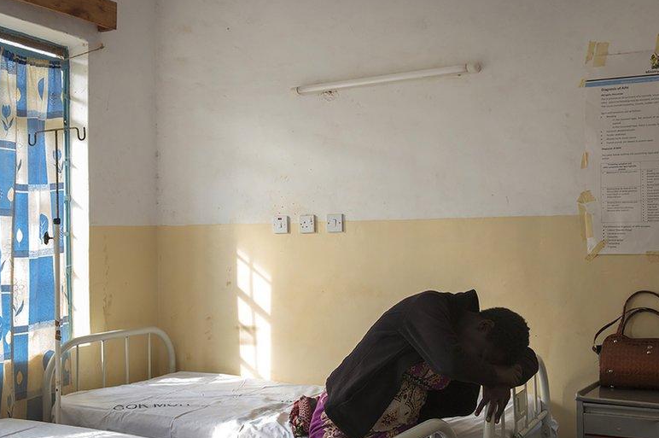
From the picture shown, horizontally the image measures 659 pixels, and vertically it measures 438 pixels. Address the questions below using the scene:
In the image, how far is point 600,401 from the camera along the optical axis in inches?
121

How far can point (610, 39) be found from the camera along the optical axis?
3506 millimetres

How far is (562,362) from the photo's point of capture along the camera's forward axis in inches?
142

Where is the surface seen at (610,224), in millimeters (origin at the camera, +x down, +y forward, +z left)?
(25, 3495, -1386)

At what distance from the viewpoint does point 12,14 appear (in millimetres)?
3774

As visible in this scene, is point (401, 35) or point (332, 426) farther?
point (401, 35)

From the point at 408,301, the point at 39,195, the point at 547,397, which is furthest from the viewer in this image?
the point at 39,195

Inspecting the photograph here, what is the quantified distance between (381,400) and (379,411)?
4 cm

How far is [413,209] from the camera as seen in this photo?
13.0 feet

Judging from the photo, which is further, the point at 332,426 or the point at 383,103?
the point at 383,103

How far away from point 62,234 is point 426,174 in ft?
7.09

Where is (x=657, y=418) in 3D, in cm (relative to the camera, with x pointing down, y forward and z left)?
(83, 295, -137)

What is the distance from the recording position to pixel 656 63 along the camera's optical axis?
3409mm

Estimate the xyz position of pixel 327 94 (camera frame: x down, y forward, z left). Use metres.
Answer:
(-0.73, 4.22, 0.01)

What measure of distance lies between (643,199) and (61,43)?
3.35 m

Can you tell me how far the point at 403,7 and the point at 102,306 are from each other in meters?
2.51

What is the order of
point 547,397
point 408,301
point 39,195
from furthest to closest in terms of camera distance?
point 39,195 → point 547,397 → point 408,301

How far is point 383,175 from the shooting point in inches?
160

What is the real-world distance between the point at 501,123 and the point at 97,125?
7.81 feet

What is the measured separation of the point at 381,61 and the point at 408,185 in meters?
0.73

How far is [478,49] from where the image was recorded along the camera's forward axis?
12.5 ft

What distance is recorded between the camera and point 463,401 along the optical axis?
2825mm
